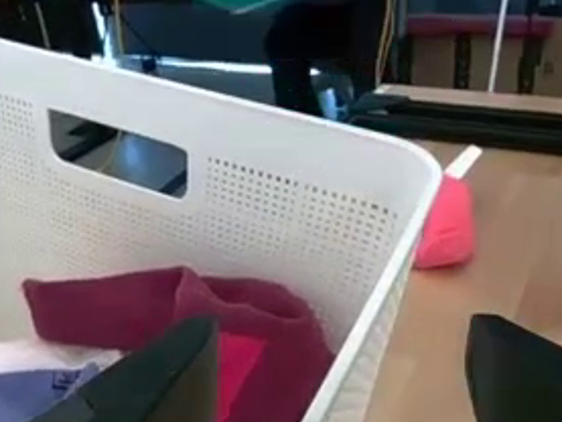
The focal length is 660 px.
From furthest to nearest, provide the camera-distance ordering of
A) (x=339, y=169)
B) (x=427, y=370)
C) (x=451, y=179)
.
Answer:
1. (x=451, y=179)
2. (x=427, y=370)
3. (x=339, y=169)

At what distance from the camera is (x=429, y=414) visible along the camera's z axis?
0.40m

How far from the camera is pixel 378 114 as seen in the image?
0.82 m

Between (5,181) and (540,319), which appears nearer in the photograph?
(5,181)

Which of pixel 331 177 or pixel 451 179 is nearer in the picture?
pixel 331 177

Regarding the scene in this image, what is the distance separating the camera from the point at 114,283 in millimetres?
281

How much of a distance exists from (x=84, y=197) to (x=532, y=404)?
267mm

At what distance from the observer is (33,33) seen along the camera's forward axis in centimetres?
306.6

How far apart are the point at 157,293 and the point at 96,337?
0.112 ft

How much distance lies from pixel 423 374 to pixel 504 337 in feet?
1.17

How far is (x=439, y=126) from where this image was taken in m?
0.77

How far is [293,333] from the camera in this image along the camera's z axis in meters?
0.26

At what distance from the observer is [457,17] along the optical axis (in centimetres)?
325.1

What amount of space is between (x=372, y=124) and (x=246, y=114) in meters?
0.58

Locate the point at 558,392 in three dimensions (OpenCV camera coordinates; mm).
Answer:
(32, 21, 75)

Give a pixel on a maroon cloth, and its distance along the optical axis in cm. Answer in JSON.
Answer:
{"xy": [274, 327], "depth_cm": 25.3}

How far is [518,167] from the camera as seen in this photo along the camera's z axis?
2.257ft

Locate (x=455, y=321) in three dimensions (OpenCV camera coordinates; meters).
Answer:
(0.126, 0.080, 0.476)
